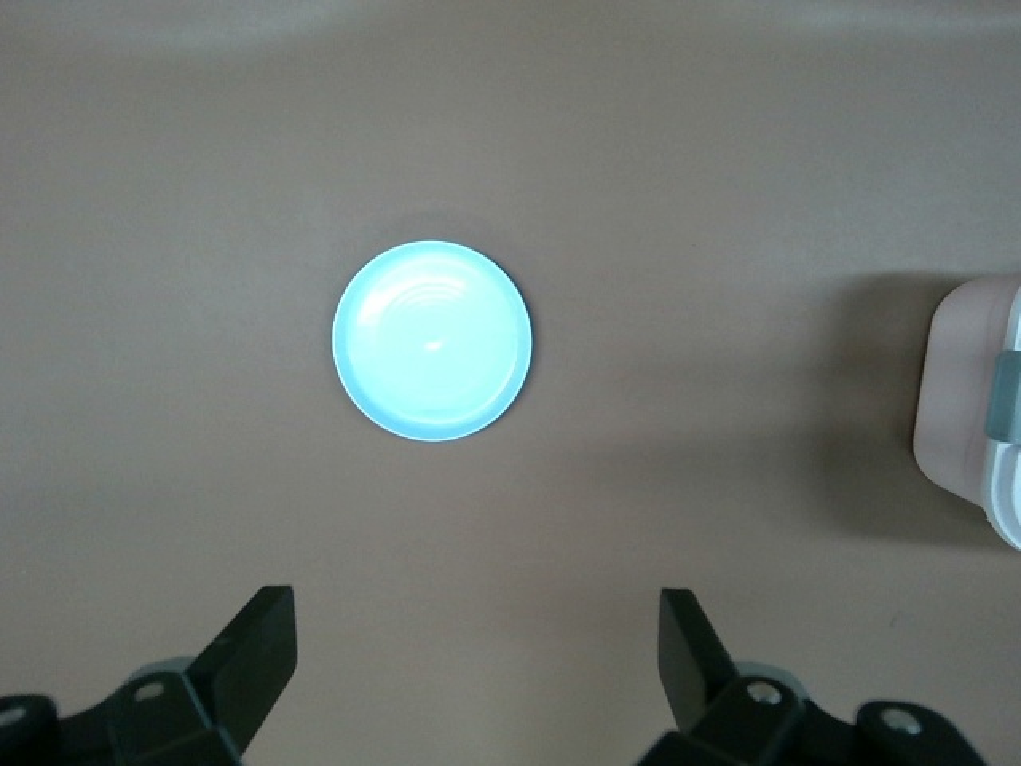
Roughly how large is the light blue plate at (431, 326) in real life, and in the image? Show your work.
True size ≈ 18.5 cm
Edge pixels: (388, 429), (476, 252)
Size in the image = sqrt((476 - 388)^2 + (429 - 252)^2) = 198 px
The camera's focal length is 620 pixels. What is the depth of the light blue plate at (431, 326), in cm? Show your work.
Distance from the camera = focal length * true size / size in the image = 620 * 18.5 / 198 = 57.9 cm
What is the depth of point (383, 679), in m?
0.625
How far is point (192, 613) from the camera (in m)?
0.626
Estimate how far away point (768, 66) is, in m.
0.553
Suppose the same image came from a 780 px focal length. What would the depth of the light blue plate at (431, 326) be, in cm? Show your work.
Distance from the camera = focal length * true size / size in the image = 780 * 18.5 / 198 = 72.9 cm
